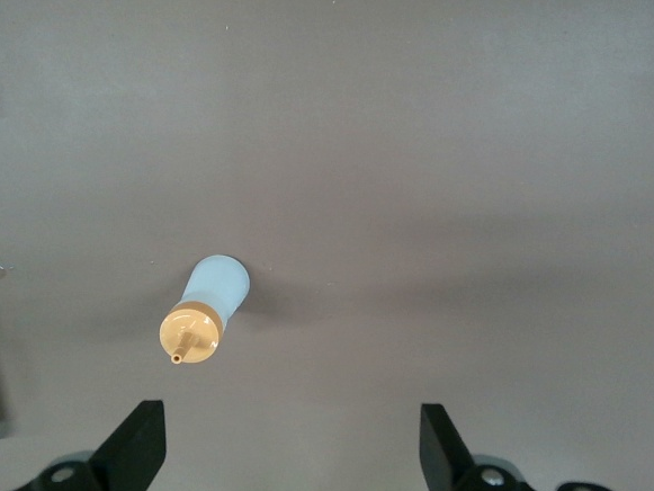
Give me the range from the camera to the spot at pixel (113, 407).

roughly 57.2 centimeters

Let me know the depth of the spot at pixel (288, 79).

roughly 48.6 centimeters

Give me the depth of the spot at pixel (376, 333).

roughly 56.4 centimeters

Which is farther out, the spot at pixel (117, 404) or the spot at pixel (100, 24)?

the spot at pixel (117, 404)

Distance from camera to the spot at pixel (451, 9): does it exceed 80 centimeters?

no

